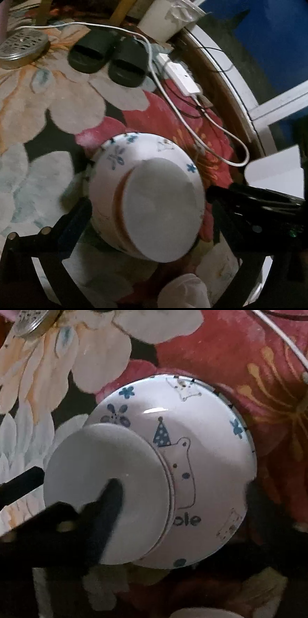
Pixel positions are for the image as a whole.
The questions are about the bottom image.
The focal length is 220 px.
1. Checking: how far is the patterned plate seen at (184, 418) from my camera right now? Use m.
0.216 m
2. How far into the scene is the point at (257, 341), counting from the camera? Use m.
0.216 m
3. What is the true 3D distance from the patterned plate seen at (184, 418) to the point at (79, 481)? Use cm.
12.2 cm
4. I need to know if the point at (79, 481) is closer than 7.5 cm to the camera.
nope
